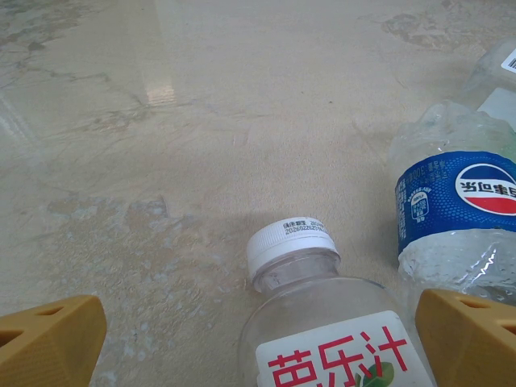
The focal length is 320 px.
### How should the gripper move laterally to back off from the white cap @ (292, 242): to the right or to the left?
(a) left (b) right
(a)

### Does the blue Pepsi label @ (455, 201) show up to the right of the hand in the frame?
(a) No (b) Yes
(b)

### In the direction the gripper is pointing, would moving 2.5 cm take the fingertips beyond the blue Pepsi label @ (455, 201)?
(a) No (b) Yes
(a)

